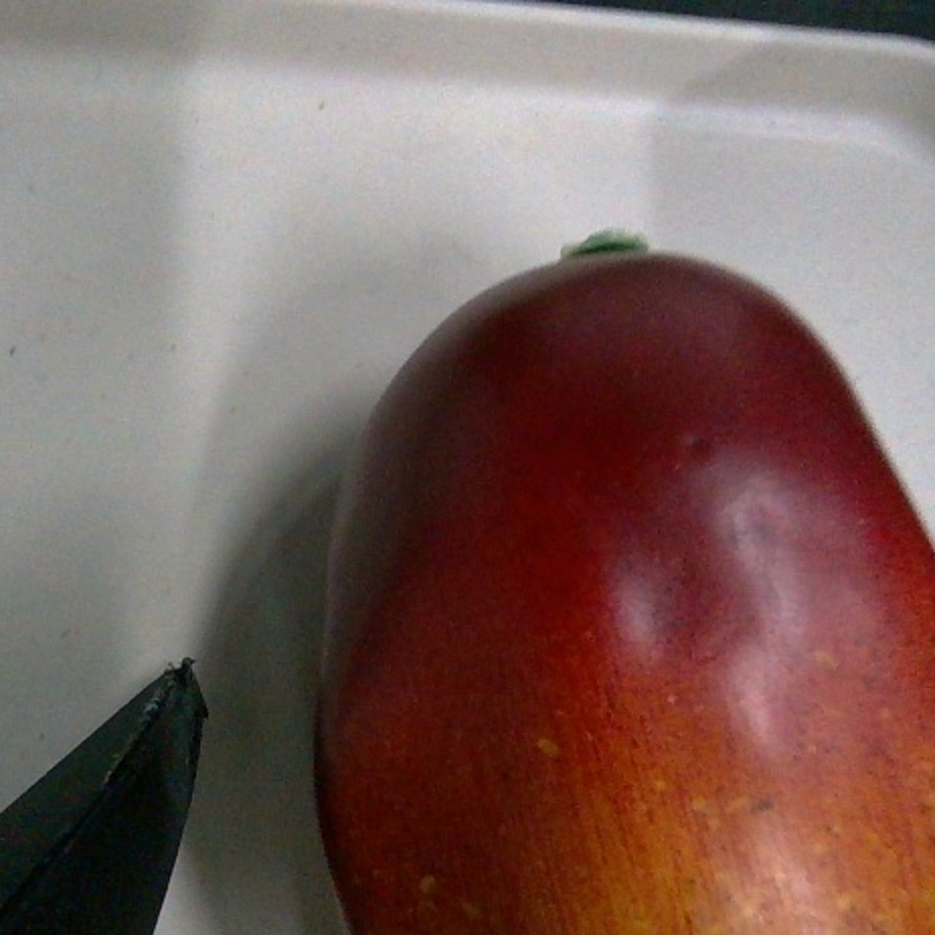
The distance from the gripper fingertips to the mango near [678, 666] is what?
4.0 cm.

